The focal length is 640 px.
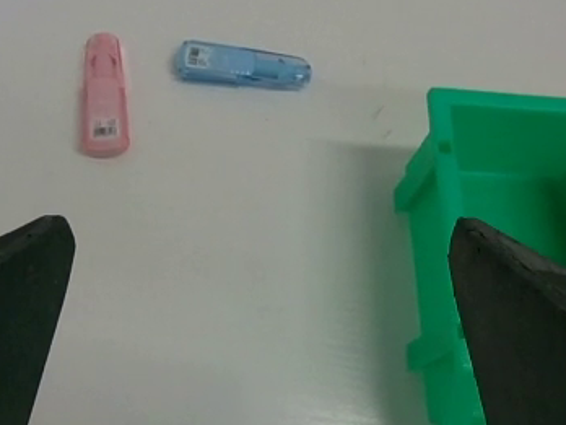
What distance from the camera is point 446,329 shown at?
0.952ft

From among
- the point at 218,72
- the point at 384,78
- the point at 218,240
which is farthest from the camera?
the point at 384,78

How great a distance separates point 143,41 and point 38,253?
0.986ft

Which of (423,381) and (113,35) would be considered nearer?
(423,381)

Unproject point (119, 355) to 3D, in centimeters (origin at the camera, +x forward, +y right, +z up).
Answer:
(32.9, -8.3, -7.2)

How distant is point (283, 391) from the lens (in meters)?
0.331

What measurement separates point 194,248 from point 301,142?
9.3cm

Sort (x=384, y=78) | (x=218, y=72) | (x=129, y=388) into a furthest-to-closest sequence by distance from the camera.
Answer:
(x=384, y=78)
(x=218, y=72)
(x=129, y=388)

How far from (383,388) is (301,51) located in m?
0.216

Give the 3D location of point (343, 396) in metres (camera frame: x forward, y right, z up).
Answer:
(0.334, 0.031, -0.094)

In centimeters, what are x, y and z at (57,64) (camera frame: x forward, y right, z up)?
(39.1, -14.1, 9.3)

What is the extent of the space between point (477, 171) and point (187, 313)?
0.191 metres

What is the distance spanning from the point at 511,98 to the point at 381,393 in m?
0.166

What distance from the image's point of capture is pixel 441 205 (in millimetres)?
305

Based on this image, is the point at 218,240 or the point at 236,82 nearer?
the point at 218,240

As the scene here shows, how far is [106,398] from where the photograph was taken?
320 mm

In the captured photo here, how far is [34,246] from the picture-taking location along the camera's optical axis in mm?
129

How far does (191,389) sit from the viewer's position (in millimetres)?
327

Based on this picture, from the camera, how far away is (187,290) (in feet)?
1.135

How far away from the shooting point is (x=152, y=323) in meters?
0.337

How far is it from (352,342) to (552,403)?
0.251 m

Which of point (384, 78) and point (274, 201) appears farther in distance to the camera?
point (384, 78)

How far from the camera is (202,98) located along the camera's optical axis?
1.289 ft
